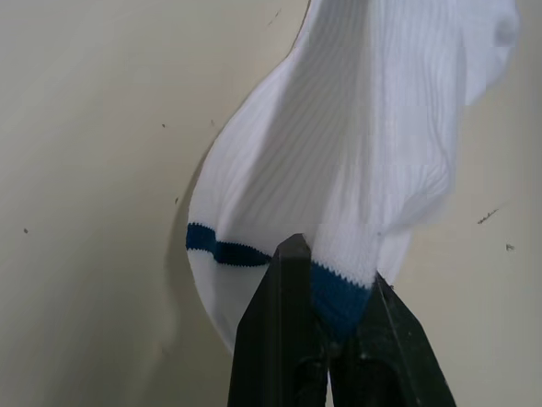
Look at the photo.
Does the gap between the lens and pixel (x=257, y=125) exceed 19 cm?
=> No.
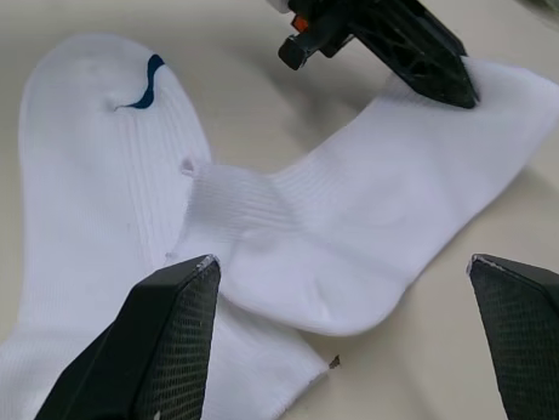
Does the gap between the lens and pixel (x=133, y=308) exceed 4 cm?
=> Yes.
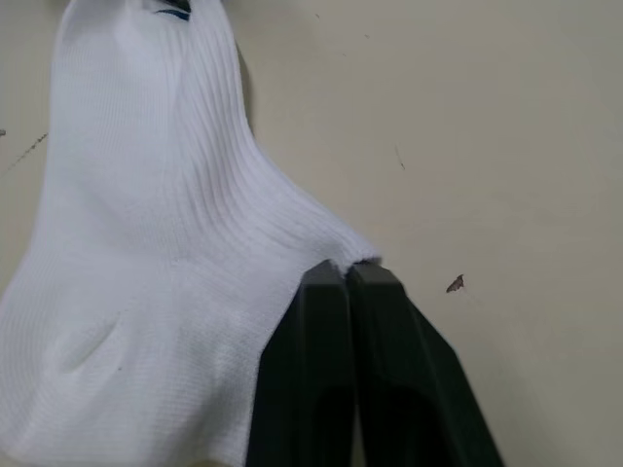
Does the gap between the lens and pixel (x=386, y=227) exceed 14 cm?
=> No.
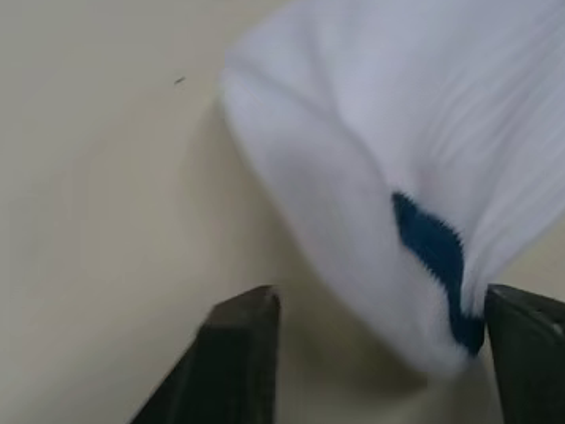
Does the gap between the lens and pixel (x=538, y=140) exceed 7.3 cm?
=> Yes.
